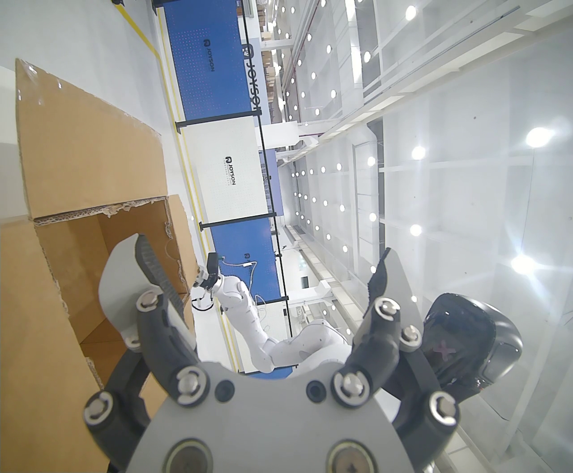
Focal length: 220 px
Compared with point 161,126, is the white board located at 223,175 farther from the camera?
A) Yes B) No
A)
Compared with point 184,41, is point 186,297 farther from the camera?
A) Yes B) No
B)
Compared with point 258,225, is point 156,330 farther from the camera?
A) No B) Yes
A)
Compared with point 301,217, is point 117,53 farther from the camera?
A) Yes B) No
B)
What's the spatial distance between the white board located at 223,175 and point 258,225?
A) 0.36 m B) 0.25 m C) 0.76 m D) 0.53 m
C)
